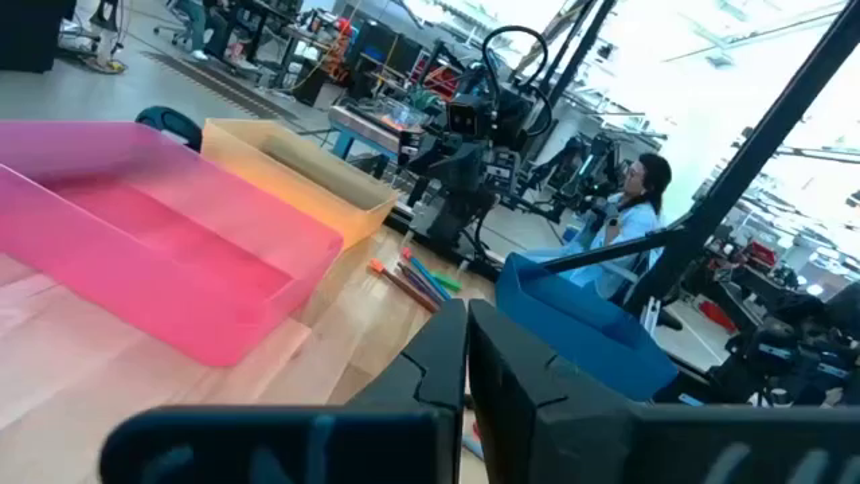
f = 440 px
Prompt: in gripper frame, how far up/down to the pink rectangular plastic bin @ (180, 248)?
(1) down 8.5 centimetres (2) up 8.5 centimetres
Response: 1

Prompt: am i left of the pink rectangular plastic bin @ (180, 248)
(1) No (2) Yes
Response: 1

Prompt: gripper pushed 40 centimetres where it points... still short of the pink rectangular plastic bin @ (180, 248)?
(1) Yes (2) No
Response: 2

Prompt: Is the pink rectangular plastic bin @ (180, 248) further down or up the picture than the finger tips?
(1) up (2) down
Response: 1

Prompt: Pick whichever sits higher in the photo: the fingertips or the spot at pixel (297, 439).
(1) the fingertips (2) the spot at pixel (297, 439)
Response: 1

